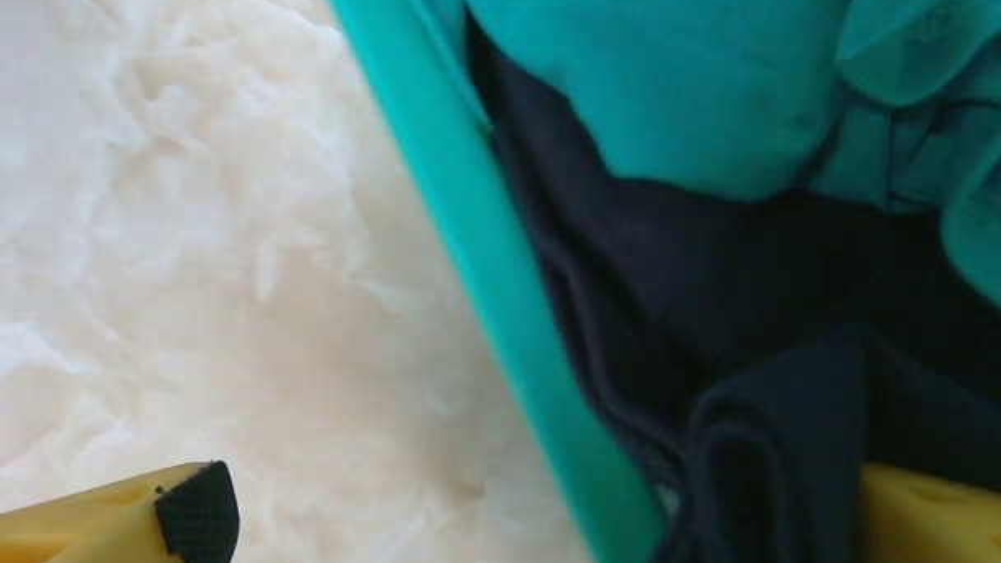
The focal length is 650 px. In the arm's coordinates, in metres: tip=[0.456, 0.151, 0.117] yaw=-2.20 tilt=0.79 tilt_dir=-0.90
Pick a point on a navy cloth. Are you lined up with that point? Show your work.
Navy cloth: pixel (736, 305)
Where the gripper would land if it went straight down: (437, 473)
Offset right in the image: about 0.030 m
Offset up in the image: about 0.027 m
Image right, in the arm's axes = (cos(yaw), sin(yaw)) = (cos(-2.20), sin(-2.20)) = (-0.589, -0.808)
Image up, in the arm's axes = (-sin(yaw), cos(yaw)) = (0.808, -0.589)
Move = offset right * image right + offset up * image up = 0.030 * (-0.589, -0.808) + 0.027 * (0.808, -0.589) = (0.004, -0.040) m
Target = tip + move = (0.456, 0.151) + (0.004, -0.040) = (0.460, 0.111) m
Distance to move = sqrt(0.004^2 + (-0.040)^2) = 0.040 m
Lined up (within 0.02 m)? 0.040 >= 0.02, so no
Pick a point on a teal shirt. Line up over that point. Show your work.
Teal shirt: pixel (759, 22)
Where the gripper would land if it went straight down: (437, 473)
Offset right in the image: about 0.024 m
Offset up in the image: about 0.062 m
Image right, in the arm's axes = (cos(yaw), sin(yaw)) = (cos(-2.20), sin(-2.20)) = (-0.589, -0.808)
Image up, in the arm's axes = (-sin(yaw), cos(yaw)) = (0.808, -0.589)
Move = offset right * image right + offset up * image up = 0.024 * (-0.589, -0.808) + 0.062 * (0.808, -0.589) = (0.036, -0.056) m
Target = tip + move = (0.456, 0.151) + (0.036, -0.056) = (0.492, 0.095) m
Distance to move = sqrt(0.036^2 + (-0.056)^2) = 0.067 m
Lined up to begin with (within 0.02 m)? 0.067 >= 0.02, so no
